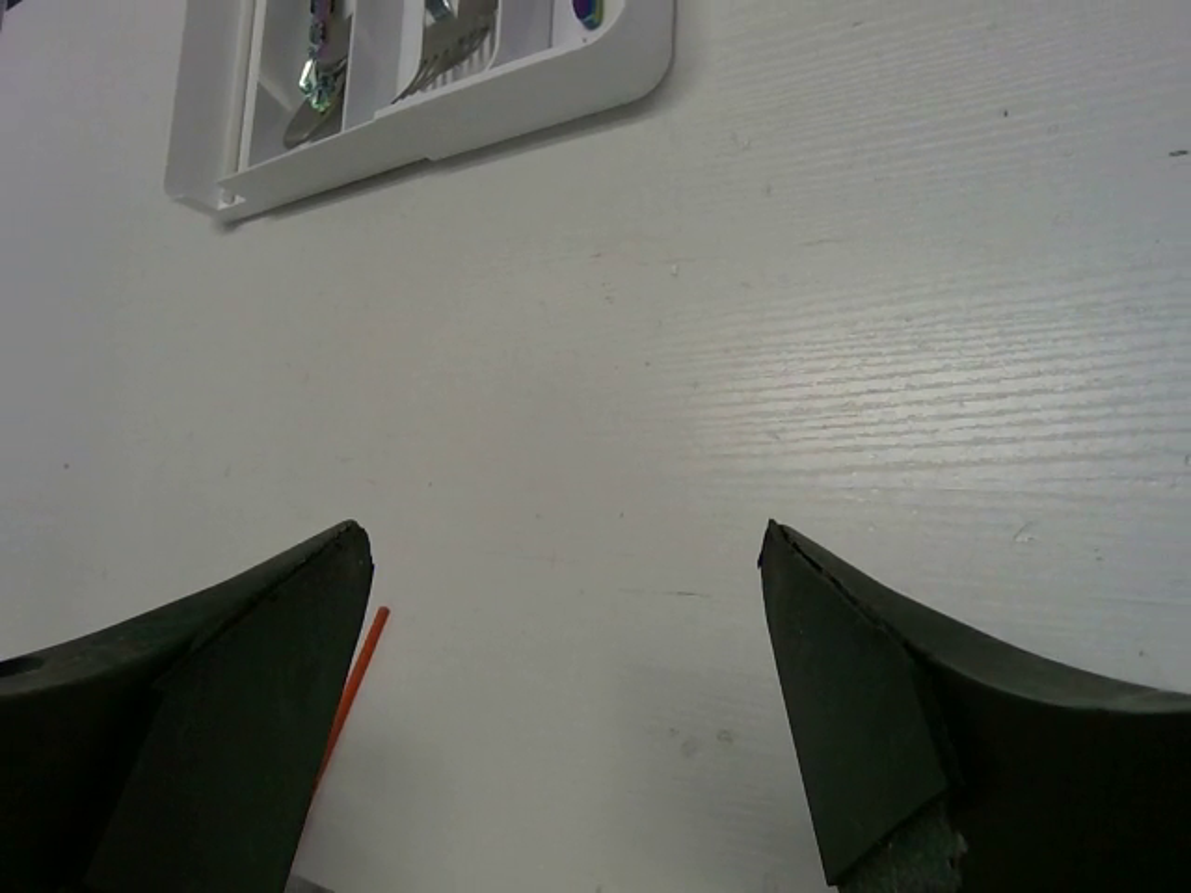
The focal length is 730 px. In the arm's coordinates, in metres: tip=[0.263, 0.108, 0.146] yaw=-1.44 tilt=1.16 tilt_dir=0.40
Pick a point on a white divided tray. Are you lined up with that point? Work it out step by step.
White divided tray: at (544, 73)
Spot straight below the gripper: (767, 568)
Gap right in the picture ≈ -0.070 m
Gap up in the picture ≈ 0.198 m
Picture right, in the arm's axes = (cos(yaw), sin(yaw)) = (cos(-1.44), sin(-1.44)) = (0.130, -0.991)
Picture up, in the arm's axes = (-sin(yaw), cos(yaw)) = (0.991, 0.130)
Move = gap right · picture right + gap up · picture up = -0.070 · (0.130, -0.991) + 0.198 · (0.991, 0.130) = (0.187, 0.095) m
Target = tip + move = (0.263, 0.108) + (0.187, 0.095) = (0.450, 0.203) m
Length of the move = √(0.187² + 0.095²) = 0.210 m
Lined up (within 0.02 m)? 0.210 ≥ 0.02, so no
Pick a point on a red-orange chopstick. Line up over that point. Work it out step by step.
Red-orange chopstick: at (382, 613)
Spot straight below the gripper: (767, 568)
Gap right in the picture ≈ -0.191 m
Gap up in the picture ≈ -0.019 m
Picture right, in the arm's axes = (cos(yaw), sin(yaw)) = (cos(-1.44), sin(-1.44)) = (0.130, -0.991)
Picture up, in the arm's axes = (-sin(yaw), cos(yaw)) = (0.991, 0.130)
Move = gap right · picture right + gap up · picture up = -0.191 · (0.130, -0.991) + (-0.019) · (0.991, 0.130) = (-0.044, 0.187) m
Target = tip + move = (0.263, 0.108) + (-0.044, 0.187) = (0.219, 0.295) m
Length of the move = √((-0.044)² + 0.187²) = 0.192 m
Already lined up (within 0.02 m)? 0.192 ≥ 0.02, so no
